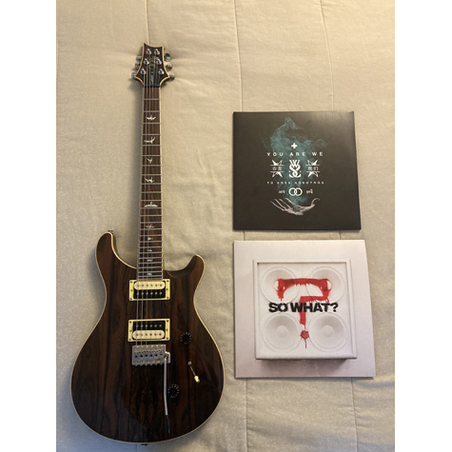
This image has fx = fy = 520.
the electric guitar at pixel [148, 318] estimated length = 3.0 feet
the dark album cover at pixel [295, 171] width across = 1.0 feet
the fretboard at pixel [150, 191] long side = 1.5 feet
